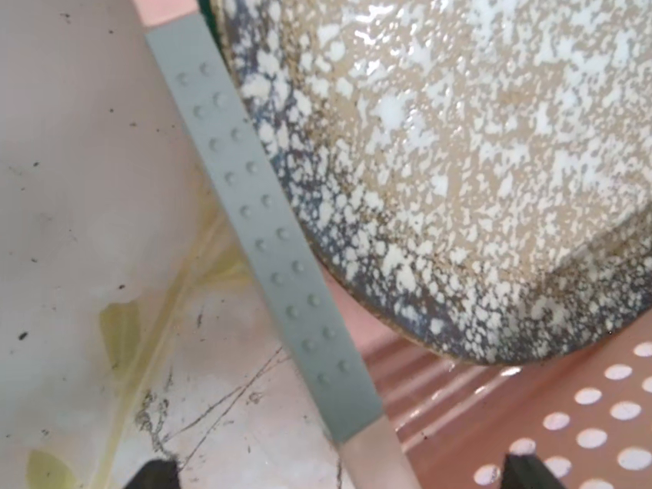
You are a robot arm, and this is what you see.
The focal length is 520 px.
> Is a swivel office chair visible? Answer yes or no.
No
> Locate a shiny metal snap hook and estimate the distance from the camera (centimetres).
This image doesn't seem to have a shiny metal snap hook in it.
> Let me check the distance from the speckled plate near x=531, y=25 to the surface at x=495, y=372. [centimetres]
Around 11.4 cm
